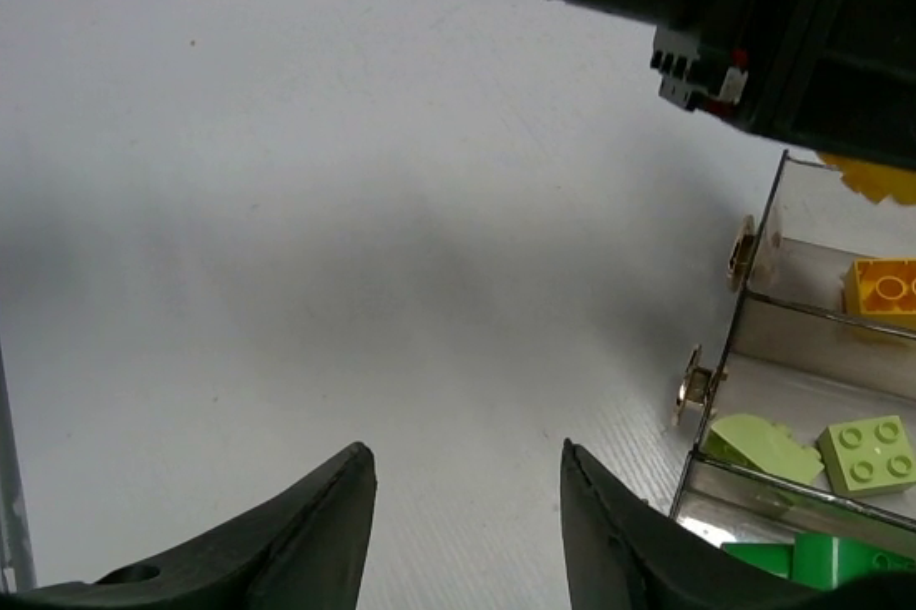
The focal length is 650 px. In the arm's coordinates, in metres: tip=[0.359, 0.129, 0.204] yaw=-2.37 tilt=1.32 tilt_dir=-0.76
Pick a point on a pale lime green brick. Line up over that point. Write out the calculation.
Pale lime green brick: pixel (868, 456)
Spot straight below the gripper: (546, 581)
Offset right in the picture ≈ 0.149 m
Offset up in the picture ≈ 0.047 m
Picture right, in the arm's axes = (cos(yaw), sin(yaw)) = (cos(-2.37), sin(-2.37)) = (-0.717, -0.697)
Picture up, in the arm's axes = (-sin(yaw), cos(yaw)) = (0.697, -0.717)
Move = offset right * picture right + offset up * picture up = 0.149 * (-0.717, -0.697) + 0.047 * (0.697, -0.717) = (-0.074, -0.138) m
Goal = tip + move = (0.359, 0.129) + (-0.074, -0.138) = (0.285, -0.009) m
Distance to move = sqrt((-0.074)^2 + (-0.138)^2) = 0.157 m
Lined up before the move (within 0.02 m)? 0.157 >= 0.02, so no
